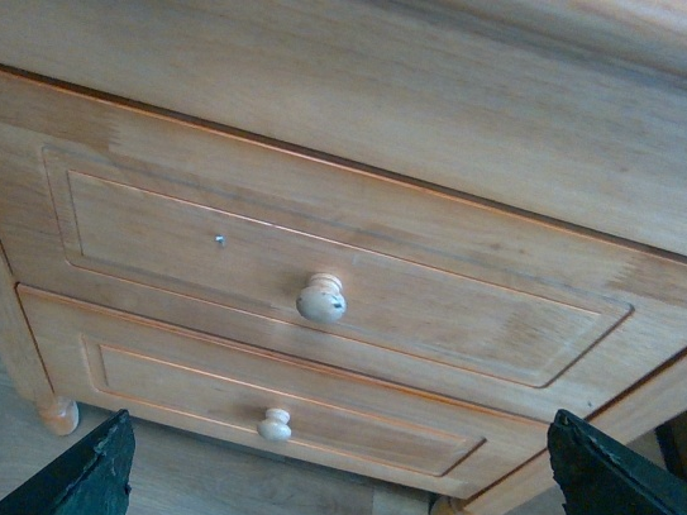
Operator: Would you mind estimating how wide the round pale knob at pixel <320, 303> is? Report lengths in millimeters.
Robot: Around 22 mm across.
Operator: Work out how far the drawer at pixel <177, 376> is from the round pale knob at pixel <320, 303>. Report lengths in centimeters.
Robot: Best guess: 16.1 cm.
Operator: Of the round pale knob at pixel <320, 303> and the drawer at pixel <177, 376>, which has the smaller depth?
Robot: The round pale knob is nearer.
